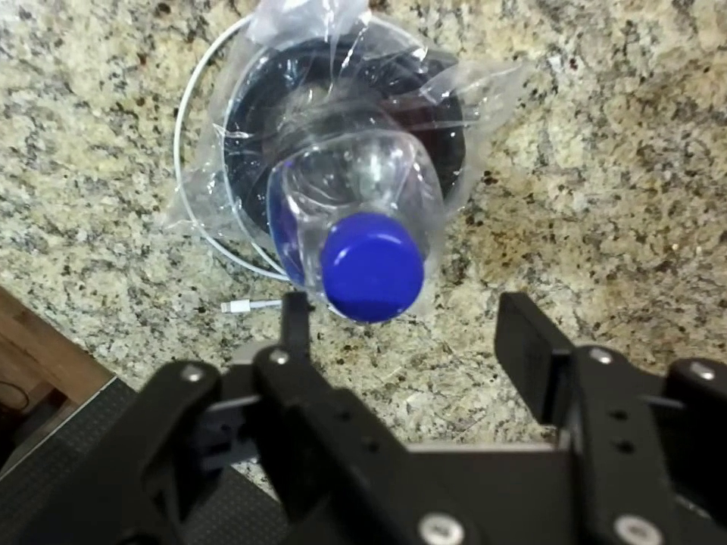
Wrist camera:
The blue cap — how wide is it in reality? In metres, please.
0.028

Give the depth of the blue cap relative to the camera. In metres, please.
0.152

